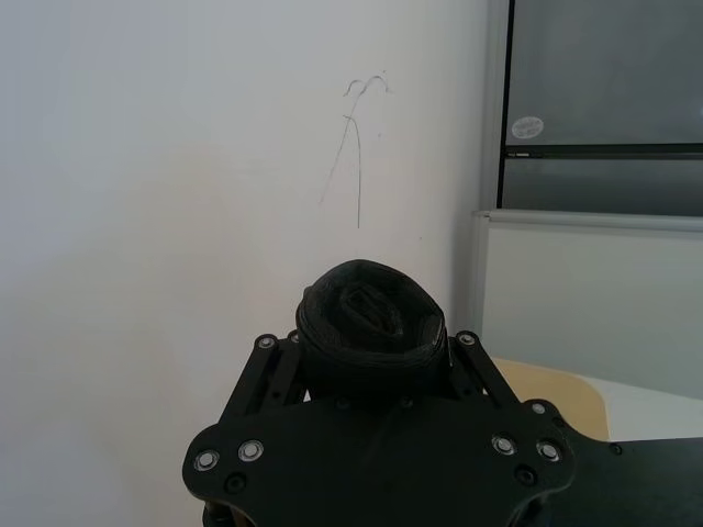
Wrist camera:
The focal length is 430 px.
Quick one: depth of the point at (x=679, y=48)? 106.7 cm
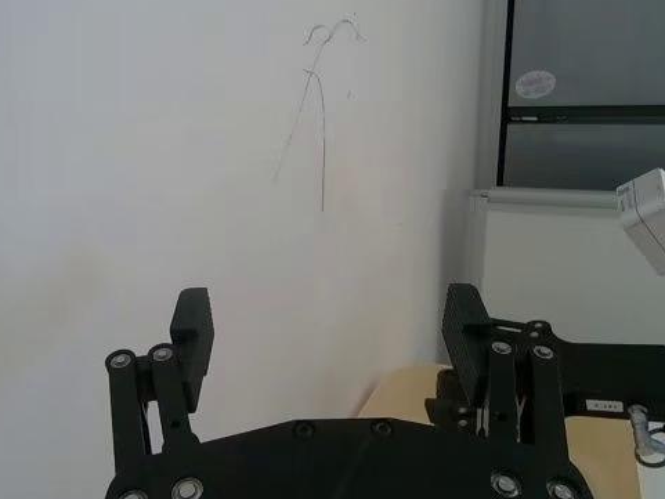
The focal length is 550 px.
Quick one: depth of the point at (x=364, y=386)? 63.6 cm
